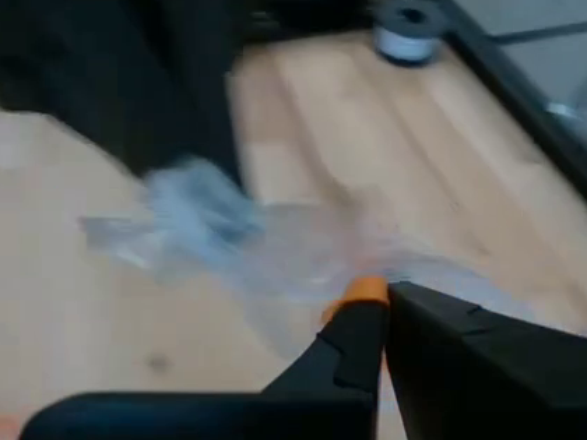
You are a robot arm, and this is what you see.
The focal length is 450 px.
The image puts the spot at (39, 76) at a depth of 11.6 centimeters.
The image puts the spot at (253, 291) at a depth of 28.2 centimeters.
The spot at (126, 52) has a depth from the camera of 9.3 centimeters.
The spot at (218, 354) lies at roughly 25.9 centimeters from the camera.
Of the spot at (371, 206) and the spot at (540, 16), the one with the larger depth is the spot at (540, 16).
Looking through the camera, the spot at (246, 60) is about 41.4 centimeters away.
